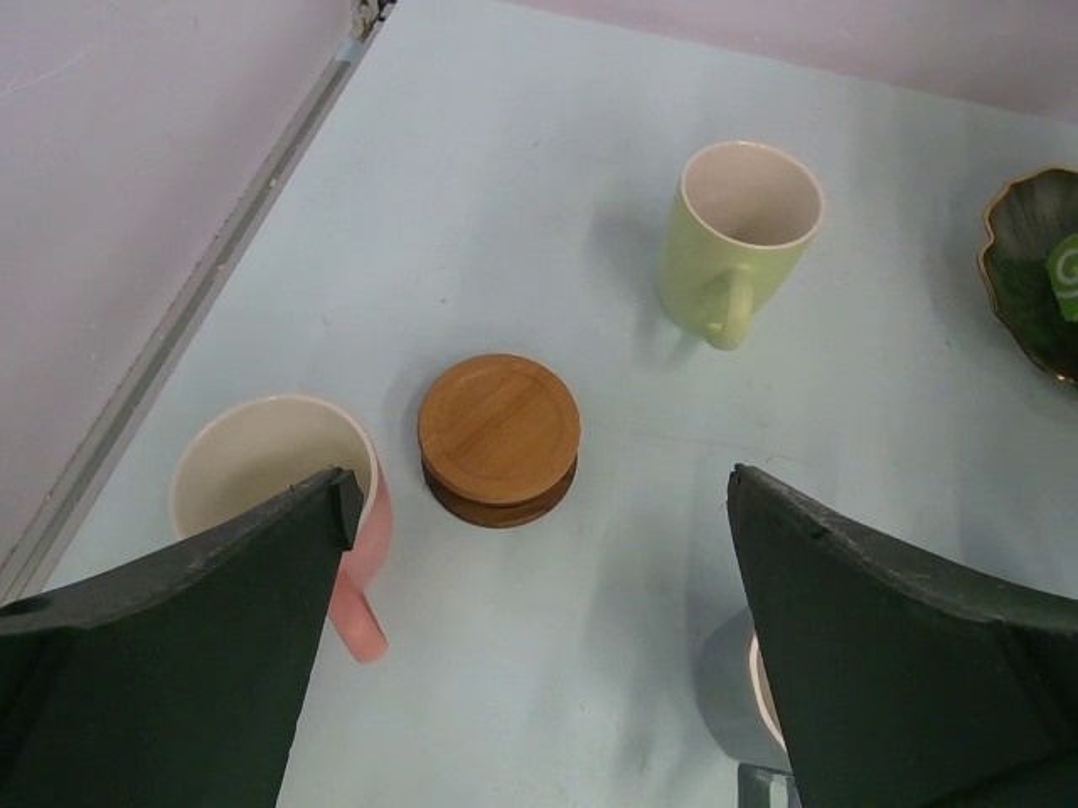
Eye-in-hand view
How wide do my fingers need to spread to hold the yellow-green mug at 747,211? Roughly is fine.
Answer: 3 in
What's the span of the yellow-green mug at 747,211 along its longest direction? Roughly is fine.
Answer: 5 in
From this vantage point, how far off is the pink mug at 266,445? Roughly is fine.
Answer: 12 in
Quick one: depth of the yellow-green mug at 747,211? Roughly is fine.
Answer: 16 in
